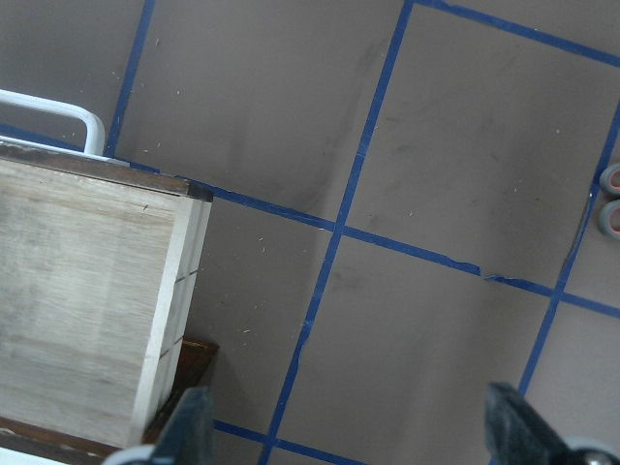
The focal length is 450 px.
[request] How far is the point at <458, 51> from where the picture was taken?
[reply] 44.0 centimetres
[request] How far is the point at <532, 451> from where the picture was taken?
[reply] 11.4 centimetres
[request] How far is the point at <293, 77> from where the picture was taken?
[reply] 44.3 centimetres
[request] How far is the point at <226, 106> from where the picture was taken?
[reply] 44.5 centimetres
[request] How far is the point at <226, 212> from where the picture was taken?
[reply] 45.5 centimetres
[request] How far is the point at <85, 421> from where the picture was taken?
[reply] 34.3 centimetres
